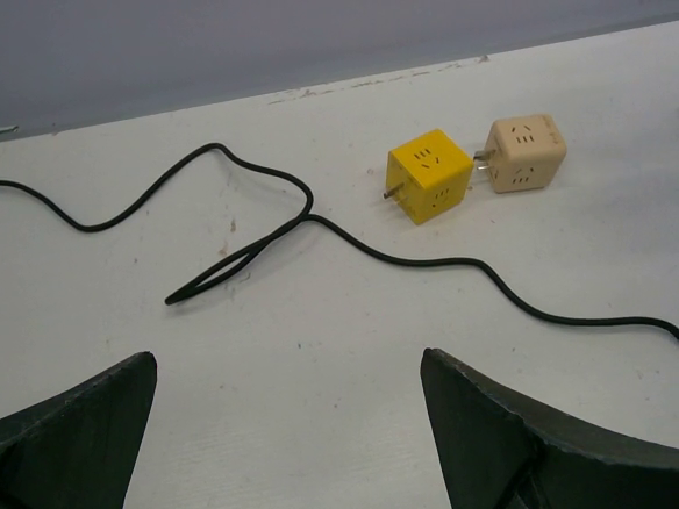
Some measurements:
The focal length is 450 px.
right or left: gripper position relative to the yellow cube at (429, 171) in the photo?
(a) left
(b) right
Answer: (a)
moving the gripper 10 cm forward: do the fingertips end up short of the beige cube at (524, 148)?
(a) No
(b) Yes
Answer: (b)
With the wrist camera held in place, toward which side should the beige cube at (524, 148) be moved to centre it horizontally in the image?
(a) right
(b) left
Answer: (b)
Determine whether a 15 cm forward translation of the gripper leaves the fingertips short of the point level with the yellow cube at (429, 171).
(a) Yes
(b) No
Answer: (a)
